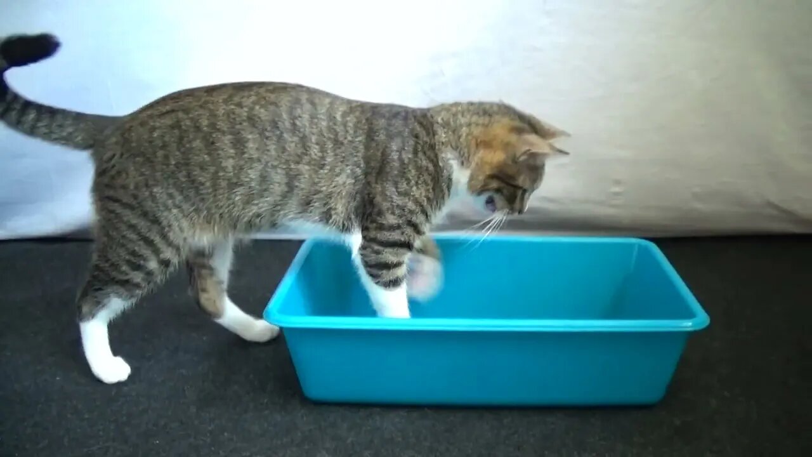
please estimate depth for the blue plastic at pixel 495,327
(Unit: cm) 90.0 centimetres.
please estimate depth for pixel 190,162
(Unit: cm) 96.4 centimetres.
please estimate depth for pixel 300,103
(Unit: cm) 99.6 centimetres.
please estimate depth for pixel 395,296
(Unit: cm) 99.7 centimetres.
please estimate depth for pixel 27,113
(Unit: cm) 97.5 centimetres.
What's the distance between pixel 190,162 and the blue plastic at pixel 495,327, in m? 0.320 metres.
